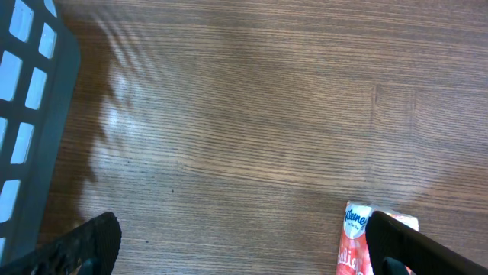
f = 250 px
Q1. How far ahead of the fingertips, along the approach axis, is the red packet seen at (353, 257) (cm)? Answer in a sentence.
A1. Projected onto the approach axis, the distance from the fingertips to the red packet seen at (353, 257) comes to 4.9 cm.

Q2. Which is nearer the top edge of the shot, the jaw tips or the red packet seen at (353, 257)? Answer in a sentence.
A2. The jaw tips are closer to the top edge than the red packet seen at (353, 257).

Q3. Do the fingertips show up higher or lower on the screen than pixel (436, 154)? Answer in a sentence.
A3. The fingertips are lower in the picture.

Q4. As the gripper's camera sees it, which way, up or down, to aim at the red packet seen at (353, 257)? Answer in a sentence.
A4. Per the wrist feed, pointing the jaws at the red packet seen at (353, 257) needs a move down.

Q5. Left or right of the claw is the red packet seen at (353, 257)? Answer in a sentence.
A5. The red packet seen at (353, 257) lies to the gripper's right.

